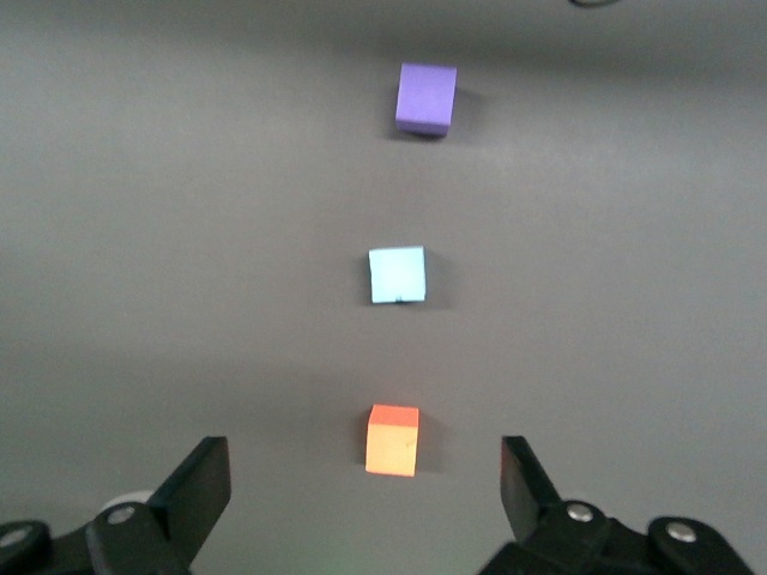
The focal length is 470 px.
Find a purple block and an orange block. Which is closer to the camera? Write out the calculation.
Purple block: pixel (427, 86), depth: about 50.5 cm
Orange block: pixel (392, 424), depth: about 55.6 cm
Compare the depths: 50.5 < 55.6
Closer: purple block
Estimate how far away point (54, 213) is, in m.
0.619
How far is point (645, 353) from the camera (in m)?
0.577
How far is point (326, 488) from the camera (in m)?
0.633
